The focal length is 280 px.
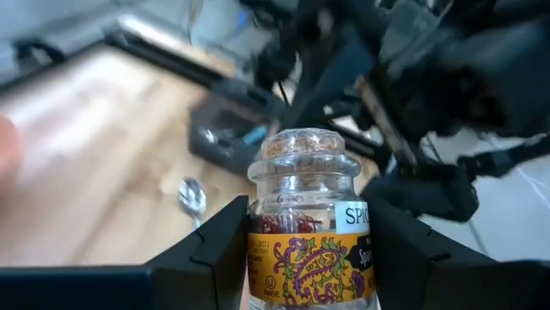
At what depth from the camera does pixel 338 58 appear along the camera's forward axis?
156 millimetres

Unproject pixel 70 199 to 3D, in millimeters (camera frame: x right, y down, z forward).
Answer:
(-272, 55, 361)

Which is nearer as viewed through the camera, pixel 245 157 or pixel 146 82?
pixel 245 157

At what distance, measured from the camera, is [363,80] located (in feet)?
0.596

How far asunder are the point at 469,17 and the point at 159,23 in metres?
2.943

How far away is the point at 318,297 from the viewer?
0.073m

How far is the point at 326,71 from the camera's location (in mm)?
161

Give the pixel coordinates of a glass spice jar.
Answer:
[302, 173]

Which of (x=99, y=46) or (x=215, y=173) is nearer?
(x=215, y=173)

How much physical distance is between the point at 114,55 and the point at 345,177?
2.261ft

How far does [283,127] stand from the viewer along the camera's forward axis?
0.171 m

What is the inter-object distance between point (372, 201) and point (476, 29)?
177 millimetres

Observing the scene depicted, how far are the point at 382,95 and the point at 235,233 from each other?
150 mm

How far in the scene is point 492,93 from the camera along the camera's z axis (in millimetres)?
141

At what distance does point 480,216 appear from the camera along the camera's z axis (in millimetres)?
2528

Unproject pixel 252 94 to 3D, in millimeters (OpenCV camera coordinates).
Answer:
(-60, -149, 658)

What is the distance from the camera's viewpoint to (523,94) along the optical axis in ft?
0.449

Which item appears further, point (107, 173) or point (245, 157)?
point (245, 157)
